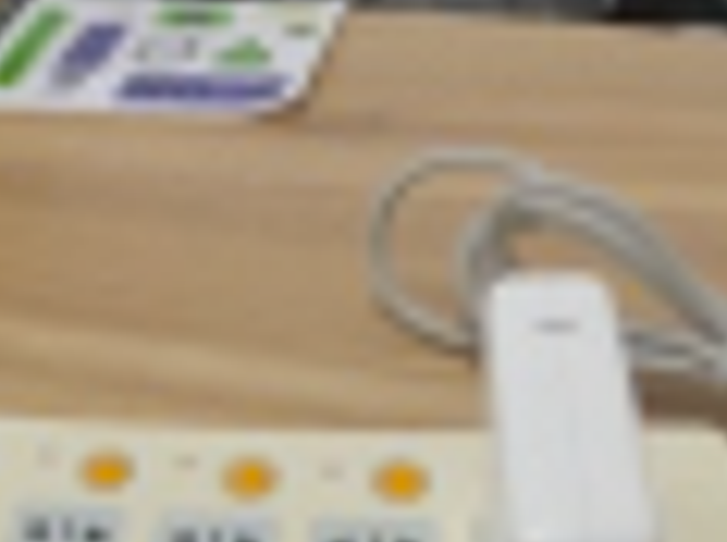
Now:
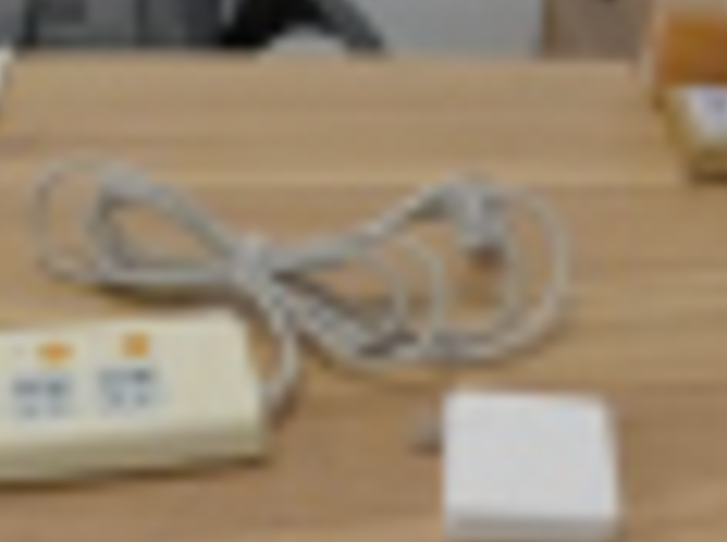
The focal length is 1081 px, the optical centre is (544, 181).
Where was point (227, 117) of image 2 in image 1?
[657, 109]
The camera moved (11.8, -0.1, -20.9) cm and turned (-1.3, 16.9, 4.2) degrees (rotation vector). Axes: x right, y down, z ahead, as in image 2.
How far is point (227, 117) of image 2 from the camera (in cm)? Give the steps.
In image 1: (657, 109)
Lens distortion: too large to triangulate
Estimated depth ≈ 74.2 cm
